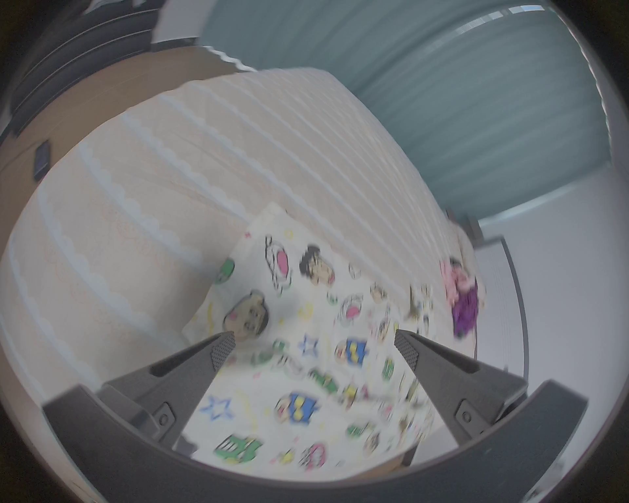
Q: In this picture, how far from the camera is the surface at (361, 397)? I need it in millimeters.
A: I'd say 196 millimeters.
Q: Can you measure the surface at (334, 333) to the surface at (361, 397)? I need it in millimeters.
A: Close to 112 millimeters.
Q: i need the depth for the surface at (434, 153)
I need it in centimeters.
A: Maybe 112.3 centimeters.
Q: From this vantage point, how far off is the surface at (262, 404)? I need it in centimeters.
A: Approximately 12.5 centimeters.
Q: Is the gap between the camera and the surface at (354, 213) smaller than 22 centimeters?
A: No
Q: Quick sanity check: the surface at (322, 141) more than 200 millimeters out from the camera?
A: Yes
